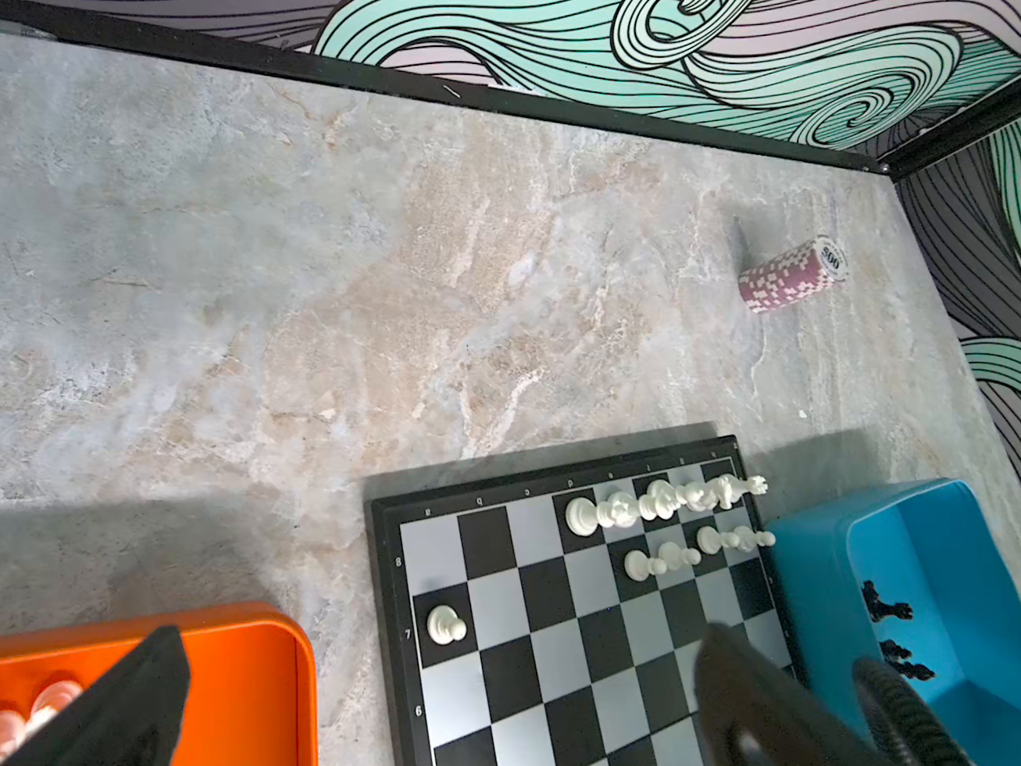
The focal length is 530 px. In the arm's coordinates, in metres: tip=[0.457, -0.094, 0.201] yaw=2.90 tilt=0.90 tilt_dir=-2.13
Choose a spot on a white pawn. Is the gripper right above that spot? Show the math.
White pawn: at (444, 626)
Going straight down, the gripper lands at: (293, 597)
Offset right in the picture ≈ 0.071 m
Offset up in the picture ≈ -0.012 m
Picture right, in the arm's axes = (cos(yaw), sin(yaw)) = (cos(2.90), sin(2.90)) = (-0.971, 0.239)
Picture up, in the arm's axes = (-sin(yaw), cos(yaw)) = (-0.239, -0.971)
Move = offset right × picture right + offset up × picture up = 0.071 × (-0.971, 0.239) + (-0.012) × (-0.239, -0.971) = (-0.066, 0.029) m
New position = tip + move = (0.457, -0.094) + (-0.066, 0.029) = (0.391, -0.065) m
Distance to move = √((-0.066)² + 0.029²) = 0.072 m
Lined up (within 0.02 m)? 0.072 ≥ 0.02, so no
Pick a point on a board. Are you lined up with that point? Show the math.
Board: at (553, 707)
Going straight down, the gripper lands at: (293, 597)
Offset right in the picture ≈ 0.136 m
Offset up in the picture ≈ -0.052 m
Picture right, in the arm's axes = (cos(yaw), sin(yaw)) = (cos(2.90), sin(2.90)) = (-0.971, 0.239)
Picture up, in the arm's axes = (-sin(yaw), cos(yaw)) = (-0.239, -0.971)
Move = offset right × picture right + offset up × picture up = 0.136 × (-0.971, 0.239) + (-0.052) × (-0.239, -0.971) = (-0.120, 0.083) m
New position = tip + move = (0.457, -0.094) + (-0.120, 0.083) = (0.337, -0.011) m
Distance to move = √((-0.120)² + 0.083²) = 0.146 m
Lined up (within 0.02 m)? 0.146 ≥ 0.02, so no
